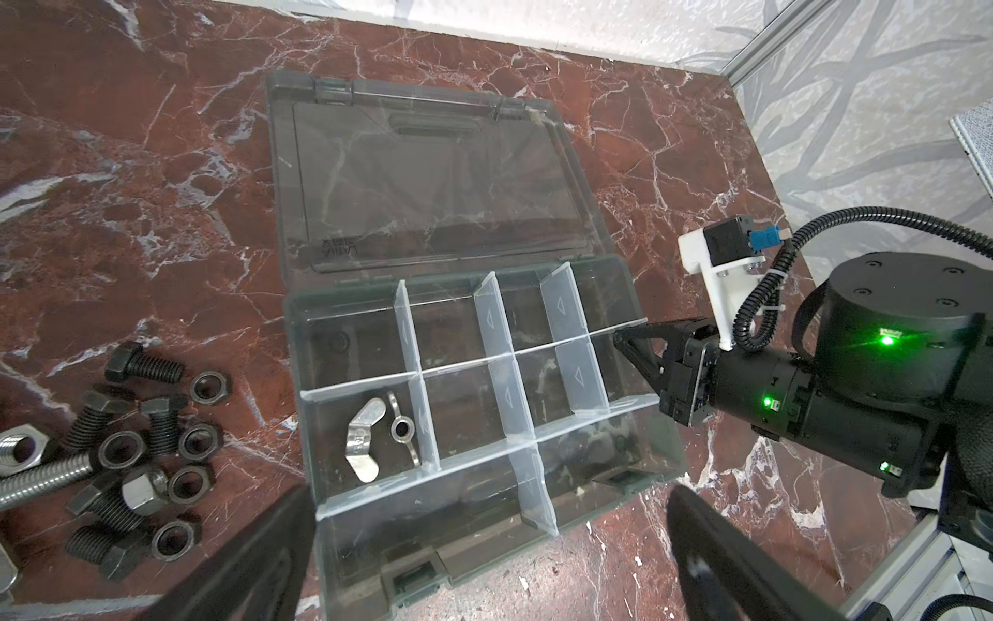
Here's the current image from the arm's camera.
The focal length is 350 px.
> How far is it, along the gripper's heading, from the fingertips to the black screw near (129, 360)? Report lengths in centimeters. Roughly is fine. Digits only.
12
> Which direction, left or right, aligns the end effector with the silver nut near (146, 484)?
left
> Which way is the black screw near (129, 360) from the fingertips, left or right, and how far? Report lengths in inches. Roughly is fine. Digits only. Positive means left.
9
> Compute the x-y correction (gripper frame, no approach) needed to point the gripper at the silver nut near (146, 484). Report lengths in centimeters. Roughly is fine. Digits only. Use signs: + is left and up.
[20, -9]
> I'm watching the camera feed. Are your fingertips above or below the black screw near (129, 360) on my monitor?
below
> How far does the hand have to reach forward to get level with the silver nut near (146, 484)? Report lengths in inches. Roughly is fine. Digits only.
3
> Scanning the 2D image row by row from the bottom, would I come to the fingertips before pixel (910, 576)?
no
